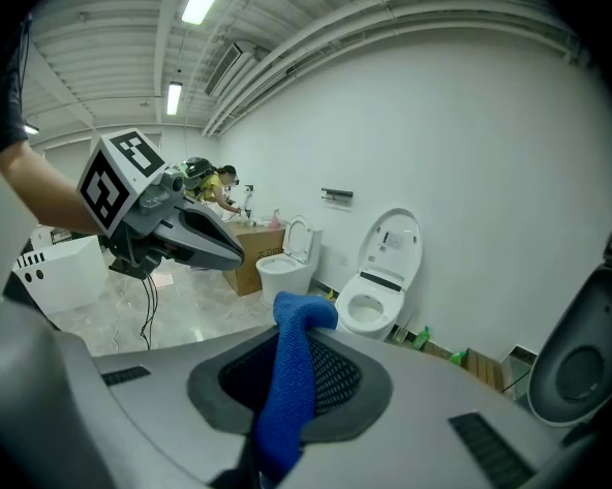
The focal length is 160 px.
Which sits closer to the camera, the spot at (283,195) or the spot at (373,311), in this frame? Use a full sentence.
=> Of the spot at (283,195) and the spot at (373,311), the one in front from the camera's view is the spot at (373,311).
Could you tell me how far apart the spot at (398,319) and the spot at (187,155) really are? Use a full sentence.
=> The segment joining the spot at (398,319) and the spot at (187,155) has a length of 514.3 cm.
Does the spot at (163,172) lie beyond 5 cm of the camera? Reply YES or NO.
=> YES
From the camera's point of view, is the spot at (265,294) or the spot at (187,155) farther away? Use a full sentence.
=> Checking the spot at (187,155) against the spot at (265,294), the farther from the camera turns out to be the spot at (187,155).
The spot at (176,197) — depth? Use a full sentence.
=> The spot at (176,197) has a depth from the camera of 13.7 cm.
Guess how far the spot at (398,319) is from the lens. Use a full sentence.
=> From the lens, the spot at (398,319) is about 118.5 cm away.
